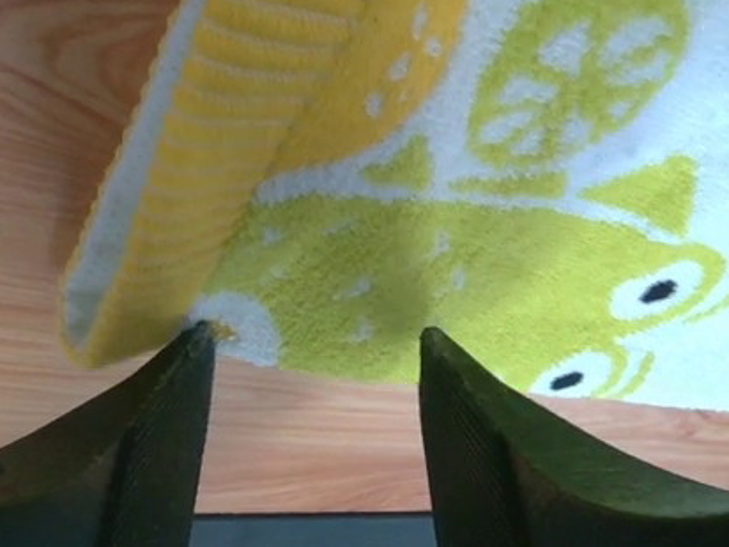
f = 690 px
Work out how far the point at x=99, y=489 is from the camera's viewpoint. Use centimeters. The depth is 7.0 cm.
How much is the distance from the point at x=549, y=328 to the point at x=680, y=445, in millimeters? Just about 147 mm.
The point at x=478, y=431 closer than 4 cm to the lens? no
